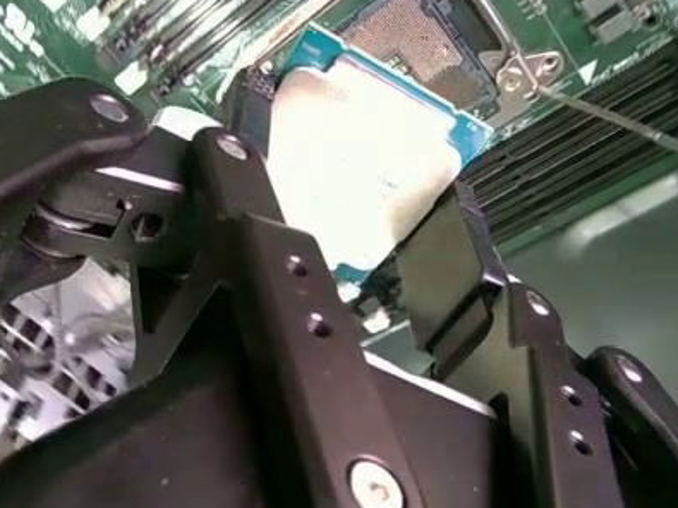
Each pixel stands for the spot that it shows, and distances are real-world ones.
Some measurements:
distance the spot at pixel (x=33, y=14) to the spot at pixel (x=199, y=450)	21 cm.
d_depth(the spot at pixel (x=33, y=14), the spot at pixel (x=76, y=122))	13 cm.
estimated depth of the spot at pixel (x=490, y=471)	9 cm.
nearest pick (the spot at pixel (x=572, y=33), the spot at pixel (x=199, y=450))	The spot at pixel (x=199, y=450).
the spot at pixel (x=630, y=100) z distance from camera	23 cm.
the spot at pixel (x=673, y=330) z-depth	22 cm.
